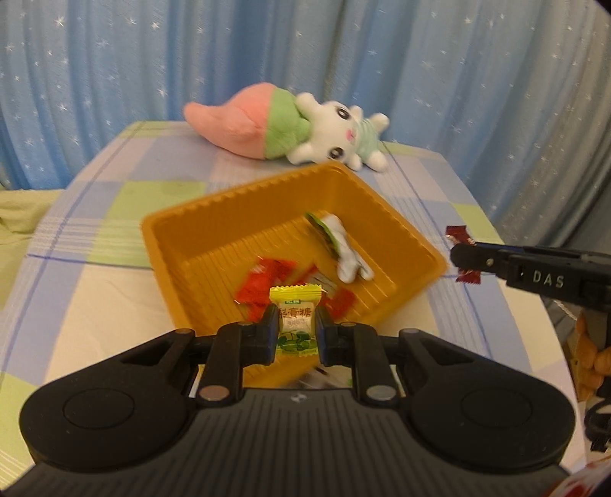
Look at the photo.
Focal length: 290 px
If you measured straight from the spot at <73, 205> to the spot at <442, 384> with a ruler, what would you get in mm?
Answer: approx. 514 millimeters
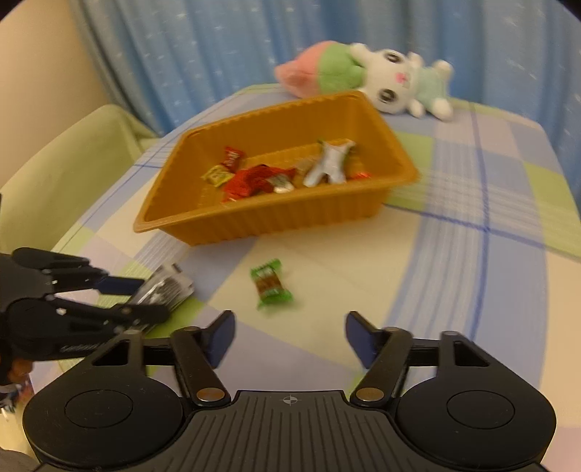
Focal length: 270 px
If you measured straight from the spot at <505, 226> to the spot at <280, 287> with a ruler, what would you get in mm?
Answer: approx. 240 millimeters
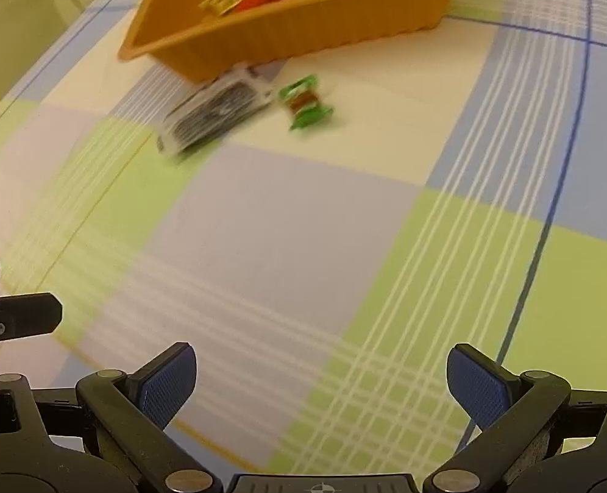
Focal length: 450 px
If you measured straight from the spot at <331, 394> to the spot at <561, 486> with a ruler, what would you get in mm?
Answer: approx. 161 millimeters
